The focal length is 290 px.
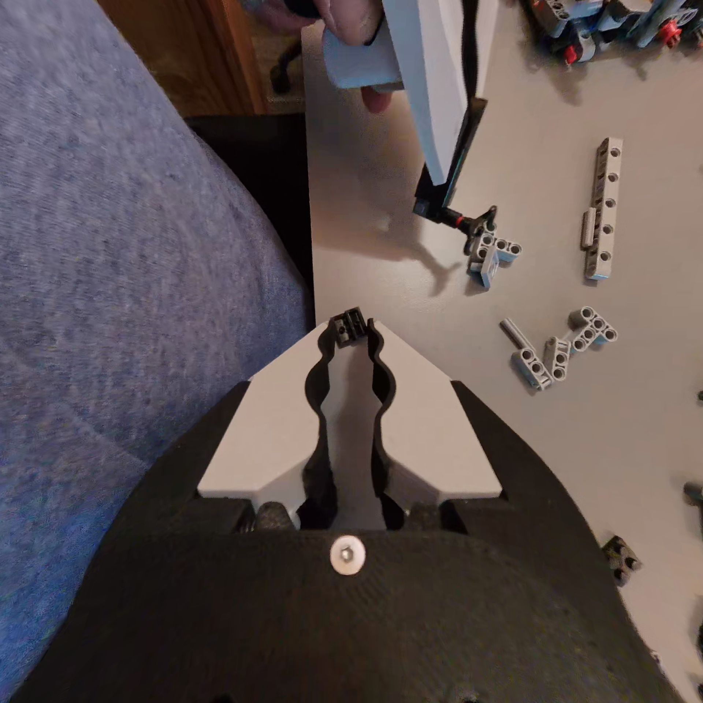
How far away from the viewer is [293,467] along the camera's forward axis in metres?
0.07

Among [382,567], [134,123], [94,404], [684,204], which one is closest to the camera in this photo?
[382,567]

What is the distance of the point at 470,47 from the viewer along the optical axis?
0.11 m

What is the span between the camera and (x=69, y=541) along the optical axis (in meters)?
0.07

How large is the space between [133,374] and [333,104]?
0.19 m

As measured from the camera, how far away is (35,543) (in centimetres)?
6.0

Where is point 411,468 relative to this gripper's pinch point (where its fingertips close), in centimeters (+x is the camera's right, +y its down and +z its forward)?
(1.3, 4.2, -8.5)

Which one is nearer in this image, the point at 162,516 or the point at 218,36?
the point at 162,516

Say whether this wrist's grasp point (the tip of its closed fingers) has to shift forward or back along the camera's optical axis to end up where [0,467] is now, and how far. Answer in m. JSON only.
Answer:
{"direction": "back", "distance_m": 0.096}

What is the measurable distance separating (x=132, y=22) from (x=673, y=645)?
84.0 cm

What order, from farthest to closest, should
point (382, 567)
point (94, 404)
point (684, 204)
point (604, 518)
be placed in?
1. point (684, 204)
2. point (604, 518)
3. point (94, 404)
4. point (382, 567)

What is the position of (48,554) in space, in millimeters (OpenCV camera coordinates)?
(-64, 43, 62)

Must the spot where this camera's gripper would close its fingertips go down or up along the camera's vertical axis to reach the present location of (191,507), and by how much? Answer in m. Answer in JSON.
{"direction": "down", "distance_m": 0.047}

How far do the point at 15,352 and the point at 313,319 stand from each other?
12.0 cm

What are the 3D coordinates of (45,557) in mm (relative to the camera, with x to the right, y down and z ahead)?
(-64, 43, 62)

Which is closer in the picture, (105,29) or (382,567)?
(382,567)

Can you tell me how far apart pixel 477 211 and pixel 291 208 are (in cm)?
11.3

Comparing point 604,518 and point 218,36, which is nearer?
point 604,518

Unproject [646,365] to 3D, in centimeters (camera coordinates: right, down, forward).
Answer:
(16.1, 0.7, 16.1)

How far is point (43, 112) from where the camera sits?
0.07 meters

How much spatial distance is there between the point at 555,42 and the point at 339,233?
0.592 ft

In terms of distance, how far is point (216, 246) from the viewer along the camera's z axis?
116mm

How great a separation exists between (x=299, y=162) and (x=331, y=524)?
218mm

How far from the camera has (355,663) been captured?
39mm

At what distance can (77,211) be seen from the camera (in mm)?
73

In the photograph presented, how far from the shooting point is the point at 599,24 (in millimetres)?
174

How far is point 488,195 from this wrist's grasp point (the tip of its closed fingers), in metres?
0.11
